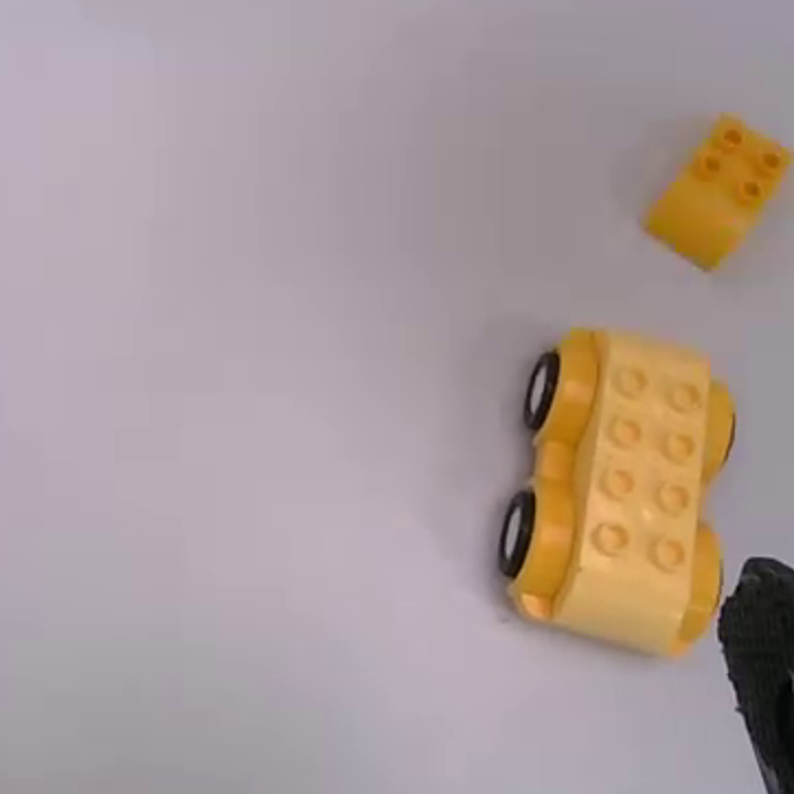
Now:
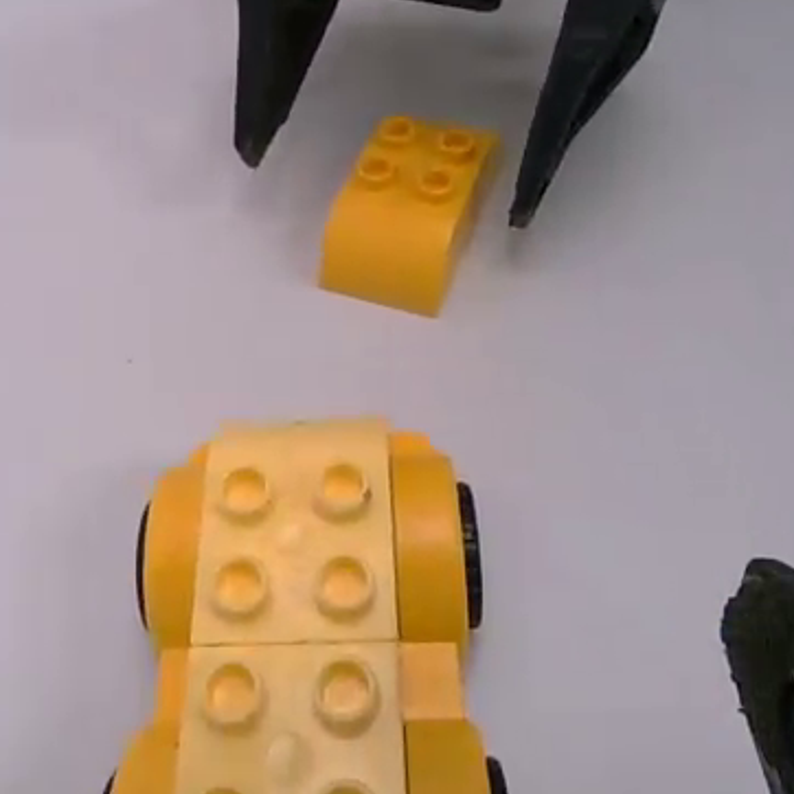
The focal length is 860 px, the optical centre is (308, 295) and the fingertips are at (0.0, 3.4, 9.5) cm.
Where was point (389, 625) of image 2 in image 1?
[698, 469]
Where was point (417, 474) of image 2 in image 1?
[717, 396]
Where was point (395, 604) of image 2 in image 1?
[702, 460]
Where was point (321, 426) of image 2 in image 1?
[675, 355]
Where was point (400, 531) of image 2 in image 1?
[705, 424]
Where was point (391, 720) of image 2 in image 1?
[693, 513]
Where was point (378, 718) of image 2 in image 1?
[688, 510]
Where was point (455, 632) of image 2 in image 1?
[710, 477]
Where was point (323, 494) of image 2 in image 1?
[676, 397]
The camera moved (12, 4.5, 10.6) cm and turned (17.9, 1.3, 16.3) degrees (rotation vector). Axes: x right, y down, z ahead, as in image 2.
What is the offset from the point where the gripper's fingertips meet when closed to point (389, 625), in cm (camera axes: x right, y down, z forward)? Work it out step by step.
In image 1: (698, 469)
Lens distortion: small
Corrected for the turn = (698, 469) rotated by (-17.9, -1.3, -16.3) degrees = (788, 638)
Parallax in x = 788 - 389 = 399 px
Pixels from centre = 788 - 308 = 480 px
Depth = (focal length * move right - pixels from centre * move ahead) / parallax = (860 * 12 - 480 * 10.6) / 399 = (10320 - 5088) / 399 = 5232 / 399 = 13.1 cm
Right of the camera = (x - centre x) * depth / focal length = (389 - 308) * 13.1 / 860 = 1.2 cm
Down from the camera = (y - centre y) * depth / focal length = (625 - 295) * 13.1 / 860 = 5.0 cm
From the fingertips = (right, down, depth) - fingertips = (1.2, 5.0, 13.1) - (0.0, 3.4, 9.5) = (1.2, 1.6, 3.6) cm
Between the fingers? no
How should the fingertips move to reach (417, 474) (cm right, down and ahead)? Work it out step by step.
In image 1: (717, 396)
Lens distortion: small
Corrected for the turn = (717, 396) rotated by (-17.9, -1.3, -16.3) degrees = (772, 553)
Parallax in x = 772 - 417 = 355 px
Pixels from centre = 772 - 308 = 464 px
Depth = (focal length * move right - pixels from centre * move ahead) / parallax = (860 * 12 - 464 * 10.6) / 355 = (10320 - 4918.4) / 355 = 5401.6 / 355 = 15.2 cm
Right of the camera = (x - centre x) * depth / focal length = (417 - 308) * 15.2 / 860 = 1.9 cm
Down from the camera = (y - centre y) * depth / focal length = (474 - 295) * 15.2 / 860 = 3.2 cm
From the fingertips = (right, down, depth) - fingertips = (1.9, 3.2, 15.2) - (0.0, 3.4, 9.5) = (1.9, -0.2, 5.7) cm
Between the fingers? no
